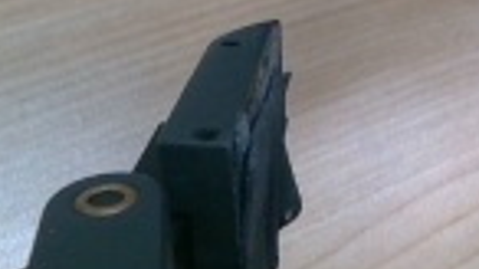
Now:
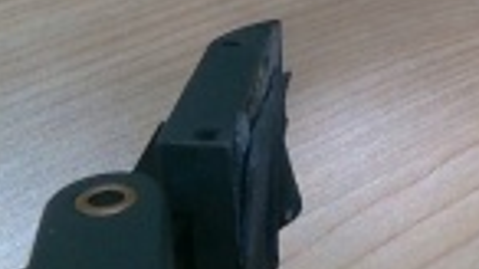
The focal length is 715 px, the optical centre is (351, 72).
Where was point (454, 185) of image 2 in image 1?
out of view
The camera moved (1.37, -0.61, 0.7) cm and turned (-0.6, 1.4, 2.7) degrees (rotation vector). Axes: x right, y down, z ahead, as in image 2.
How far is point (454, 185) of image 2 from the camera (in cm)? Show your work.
In image 1: out of view, so can't triangulate
Depth by eye ≈ 17.5 cm
